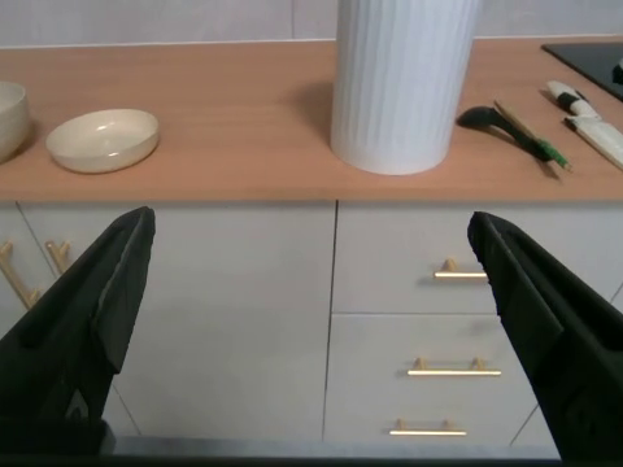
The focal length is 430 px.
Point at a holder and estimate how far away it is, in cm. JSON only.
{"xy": [403, 78], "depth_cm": 40.9}
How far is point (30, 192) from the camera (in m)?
0.479
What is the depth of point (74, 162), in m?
0.481
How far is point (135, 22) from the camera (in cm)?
91.2
